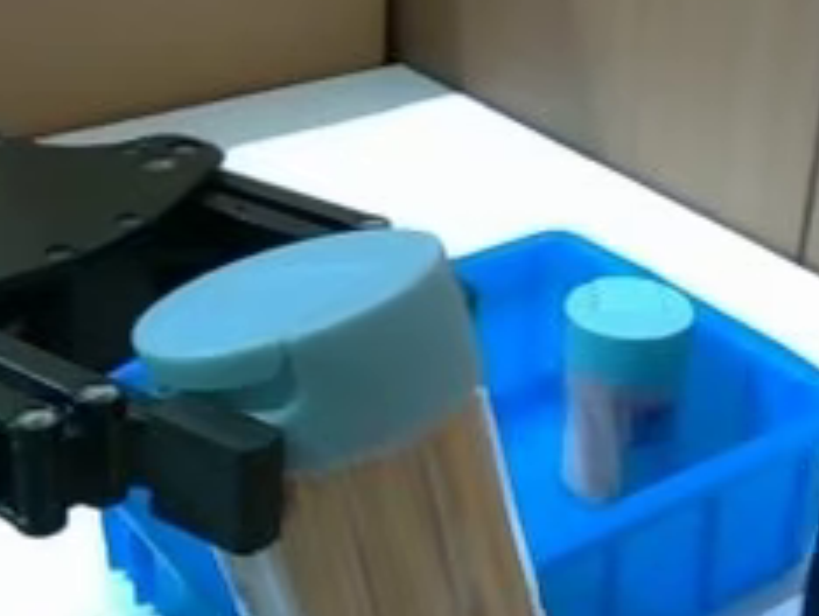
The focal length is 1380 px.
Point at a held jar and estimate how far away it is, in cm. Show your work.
Position in the image: (365, 512)
Edge pixels: (224, 568), (501, 459)
Size in pixels = sqrt((501 - 224)^2 + (568 - 459)^2) = 298 px
Real size: about 4.5 cm
Depth = focal length * real size / size in pixels = 1380 * 4.5 / 298 = 20.8 cm
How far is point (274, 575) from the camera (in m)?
0.20
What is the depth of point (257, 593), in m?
0.21
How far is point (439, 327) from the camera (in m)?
0.20
